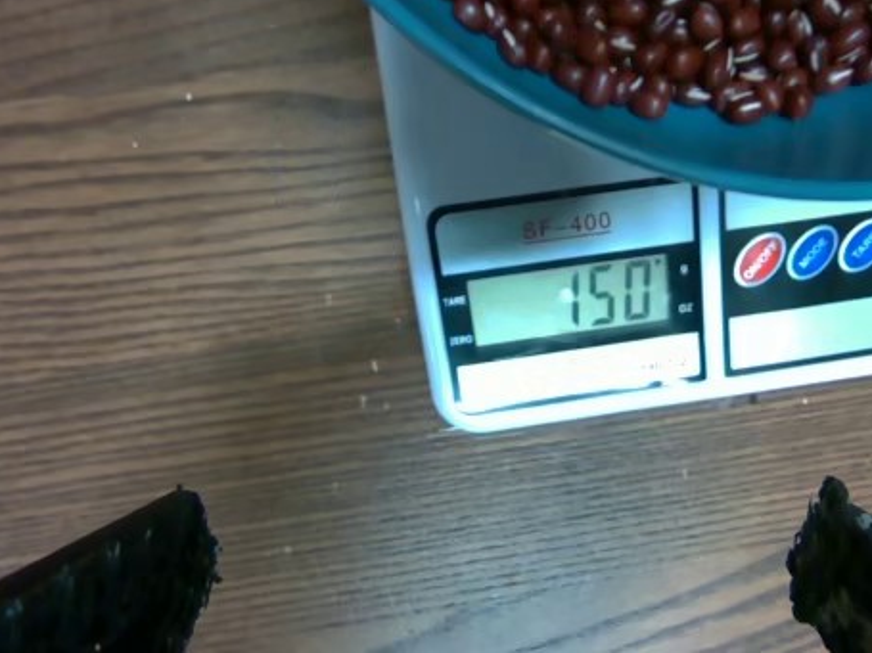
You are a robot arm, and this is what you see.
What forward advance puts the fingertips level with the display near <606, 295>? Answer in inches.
approx. 3.0 inches
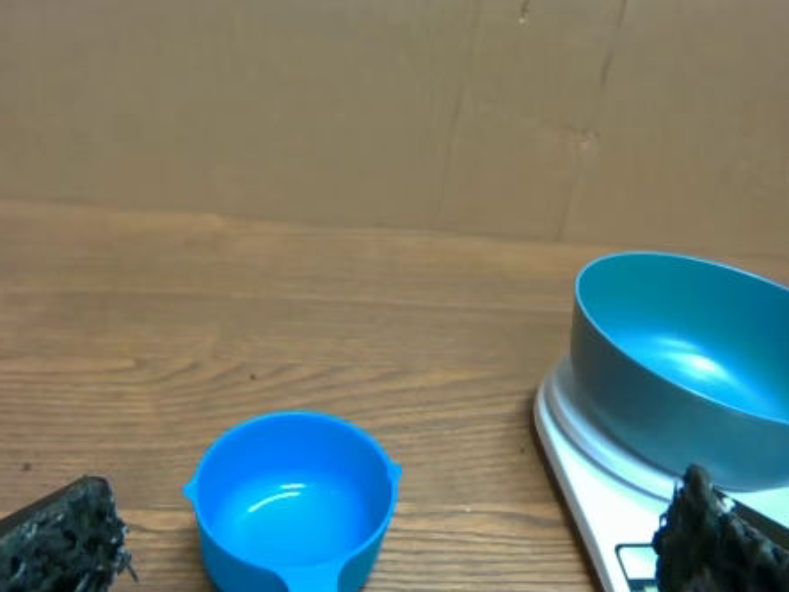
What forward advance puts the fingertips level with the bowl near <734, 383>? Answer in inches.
approx. 9.5 inches
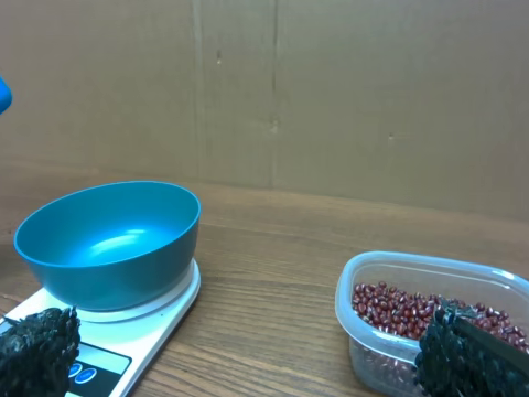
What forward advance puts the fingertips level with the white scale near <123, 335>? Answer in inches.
approx. 6.3 inches
